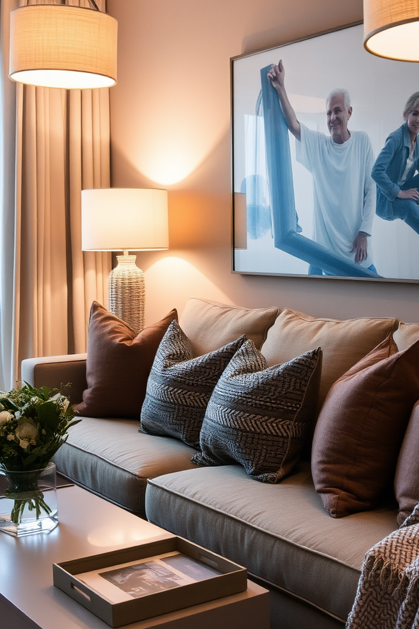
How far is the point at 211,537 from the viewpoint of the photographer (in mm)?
2471

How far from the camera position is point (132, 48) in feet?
15.8

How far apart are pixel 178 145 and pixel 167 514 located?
238 cm

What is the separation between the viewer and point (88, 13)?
9.58ft

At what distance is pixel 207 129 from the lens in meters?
4.25

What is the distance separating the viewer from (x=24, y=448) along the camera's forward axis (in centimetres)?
229

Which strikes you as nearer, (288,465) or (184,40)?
(288,465)

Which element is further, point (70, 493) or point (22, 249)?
point (22, 249)

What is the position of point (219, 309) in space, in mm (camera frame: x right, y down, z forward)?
(45, -22, 3707)

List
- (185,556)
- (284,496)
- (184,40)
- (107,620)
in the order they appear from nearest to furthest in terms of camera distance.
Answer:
(107,620) < (185,556) < (284,496) < (184,40)

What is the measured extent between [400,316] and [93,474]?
1327mm

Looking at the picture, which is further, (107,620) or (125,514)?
(125,514)

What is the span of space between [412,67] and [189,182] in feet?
5.43

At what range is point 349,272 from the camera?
339cm

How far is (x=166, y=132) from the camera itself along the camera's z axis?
4.57m

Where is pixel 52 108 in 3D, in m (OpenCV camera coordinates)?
(-0.91, -1.20, 4.83)

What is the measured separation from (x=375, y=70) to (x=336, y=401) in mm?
1447

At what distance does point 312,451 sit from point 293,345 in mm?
619

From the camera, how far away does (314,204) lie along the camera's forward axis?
3534mm

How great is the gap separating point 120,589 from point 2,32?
365 centimetres

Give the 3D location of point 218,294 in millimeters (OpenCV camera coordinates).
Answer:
(48, -104, 4232)

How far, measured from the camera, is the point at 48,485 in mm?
2378

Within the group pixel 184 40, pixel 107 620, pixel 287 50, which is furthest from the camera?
pixel 184 40
